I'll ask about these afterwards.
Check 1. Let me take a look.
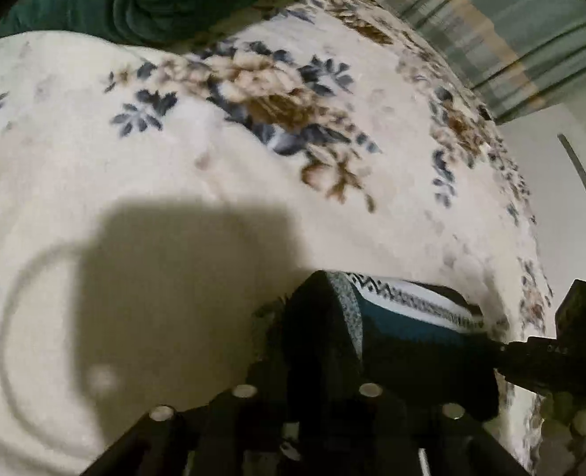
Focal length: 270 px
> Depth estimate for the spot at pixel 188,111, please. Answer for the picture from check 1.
The camera is 145 mm from the spot at pixel 188,111.
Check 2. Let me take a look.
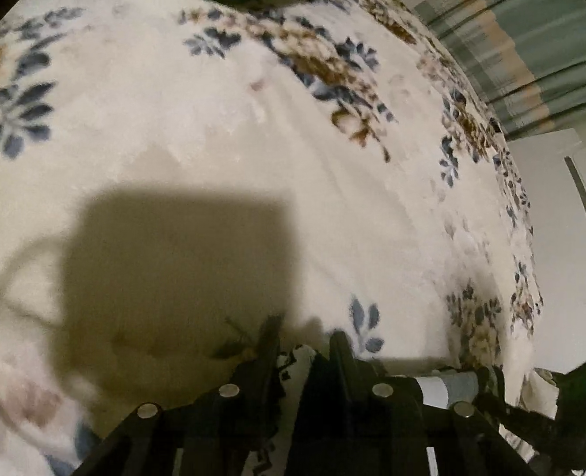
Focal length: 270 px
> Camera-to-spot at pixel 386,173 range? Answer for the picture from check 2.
That's 213 mm.
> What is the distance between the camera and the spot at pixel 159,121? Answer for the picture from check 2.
I'd estimate 118 mm.
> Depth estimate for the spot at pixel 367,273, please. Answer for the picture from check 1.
Close to 175 mm.
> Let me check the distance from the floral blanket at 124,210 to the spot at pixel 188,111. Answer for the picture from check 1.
I'd say 75 mm.
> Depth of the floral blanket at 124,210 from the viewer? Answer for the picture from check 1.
Depth: 110 mm.
